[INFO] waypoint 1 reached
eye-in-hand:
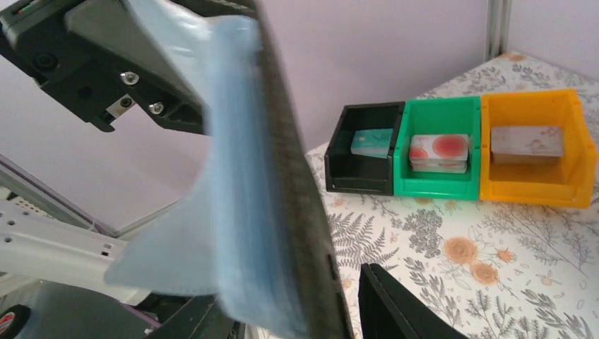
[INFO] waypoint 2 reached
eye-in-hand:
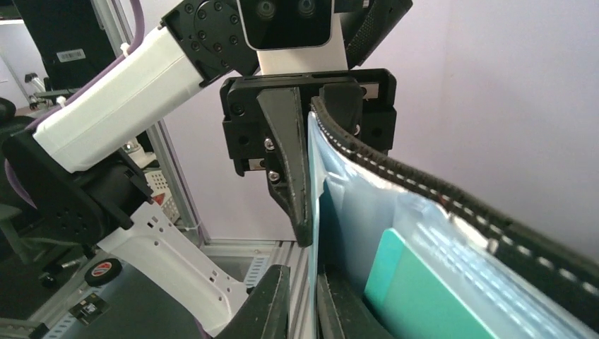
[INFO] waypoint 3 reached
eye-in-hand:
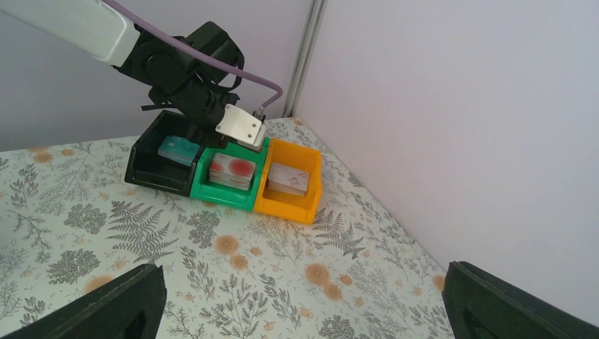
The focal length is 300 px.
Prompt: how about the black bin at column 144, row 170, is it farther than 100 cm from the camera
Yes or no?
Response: No

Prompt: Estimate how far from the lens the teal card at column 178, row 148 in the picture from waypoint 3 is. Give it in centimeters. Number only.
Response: 66.5

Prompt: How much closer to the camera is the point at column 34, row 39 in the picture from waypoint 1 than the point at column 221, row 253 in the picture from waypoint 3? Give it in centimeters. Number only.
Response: 42.1

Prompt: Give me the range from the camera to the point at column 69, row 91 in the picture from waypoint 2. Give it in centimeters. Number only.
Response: 72.2

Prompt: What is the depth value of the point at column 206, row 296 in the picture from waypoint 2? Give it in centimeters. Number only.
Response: 38.3

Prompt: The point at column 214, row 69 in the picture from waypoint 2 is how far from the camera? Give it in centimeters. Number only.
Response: 23.4

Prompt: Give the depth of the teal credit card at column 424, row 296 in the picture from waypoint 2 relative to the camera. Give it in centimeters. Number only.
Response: 6.3

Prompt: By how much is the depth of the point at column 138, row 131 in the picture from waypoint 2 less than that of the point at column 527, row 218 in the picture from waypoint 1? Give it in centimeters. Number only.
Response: 13.7

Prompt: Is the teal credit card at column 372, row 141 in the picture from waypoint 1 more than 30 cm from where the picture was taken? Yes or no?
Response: Yes

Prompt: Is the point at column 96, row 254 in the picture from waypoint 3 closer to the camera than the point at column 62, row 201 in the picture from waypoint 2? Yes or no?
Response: No

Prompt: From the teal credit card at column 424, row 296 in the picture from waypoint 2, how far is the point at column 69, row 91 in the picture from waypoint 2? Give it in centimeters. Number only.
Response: 90.8

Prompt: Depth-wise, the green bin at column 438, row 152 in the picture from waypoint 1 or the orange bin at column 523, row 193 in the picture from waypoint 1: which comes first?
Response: orange bin

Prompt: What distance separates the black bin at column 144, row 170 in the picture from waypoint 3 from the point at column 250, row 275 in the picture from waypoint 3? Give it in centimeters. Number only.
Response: 29.5

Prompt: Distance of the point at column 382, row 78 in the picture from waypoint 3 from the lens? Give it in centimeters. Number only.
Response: 66.8

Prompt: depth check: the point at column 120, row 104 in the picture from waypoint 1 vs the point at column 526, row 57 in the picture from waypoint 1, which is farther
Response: point at column 526, row 57 in the picture from waypoint 1

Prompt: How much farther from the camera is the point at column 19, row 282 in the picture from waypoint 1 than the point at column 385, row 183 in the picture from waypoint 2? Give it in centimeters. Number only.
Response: 64.8

